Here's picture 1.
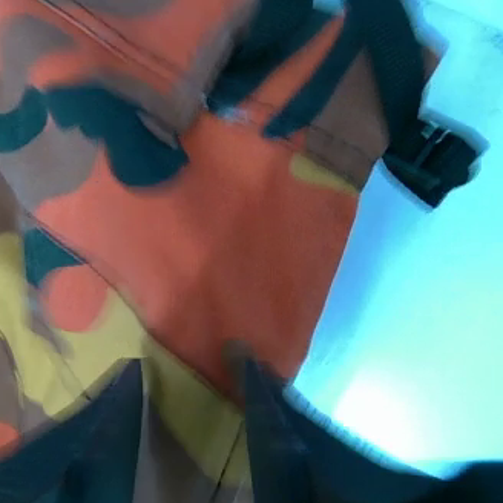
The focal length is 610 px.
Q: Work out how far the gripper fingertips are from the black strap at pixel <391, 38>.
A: About 12.6 cm.
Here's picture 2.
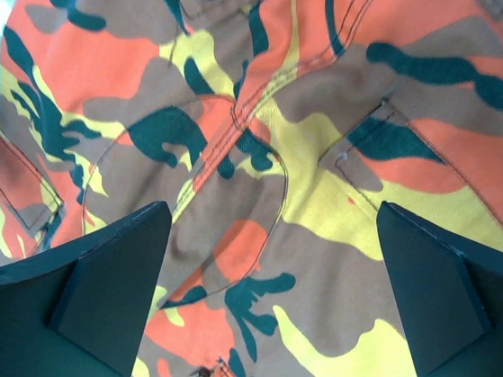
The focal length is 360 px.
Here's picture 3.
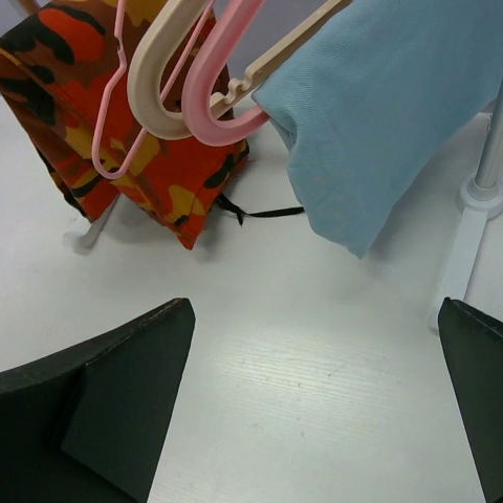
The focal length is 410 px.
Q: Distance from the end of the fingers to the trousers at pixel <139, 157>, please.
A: About 34.4 cm.
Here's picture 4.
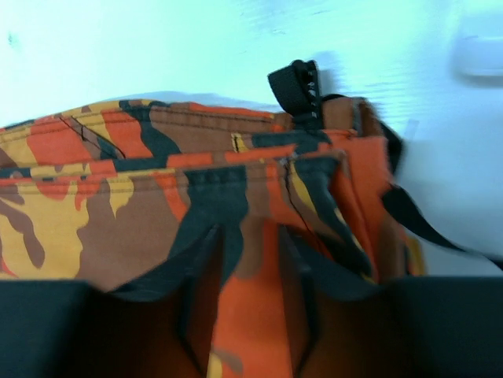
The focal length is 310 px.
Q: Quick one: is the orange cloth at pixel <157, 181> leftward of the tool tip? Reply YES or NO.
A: YES.
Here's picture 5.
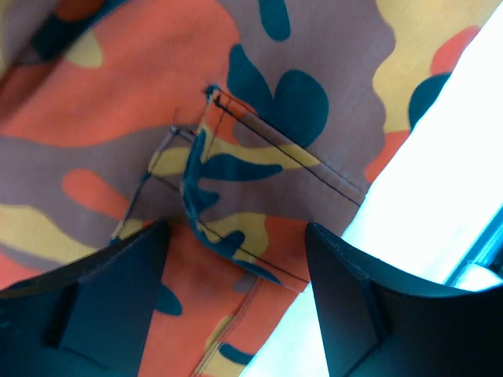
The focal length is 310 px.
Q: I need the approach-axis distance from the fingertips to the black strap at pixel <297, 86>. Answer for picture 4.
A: About 4.0 cm.
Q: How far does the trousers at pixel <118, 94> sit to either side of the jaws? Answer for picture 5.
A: Left: 4.9 cm.
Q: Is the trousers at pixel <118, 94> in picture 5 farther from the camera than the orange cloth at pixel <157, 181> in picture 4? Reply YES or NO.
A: NO.
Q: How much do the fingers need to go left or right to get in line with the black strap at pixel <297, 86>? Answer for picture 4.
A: Right: 2.1 cm.
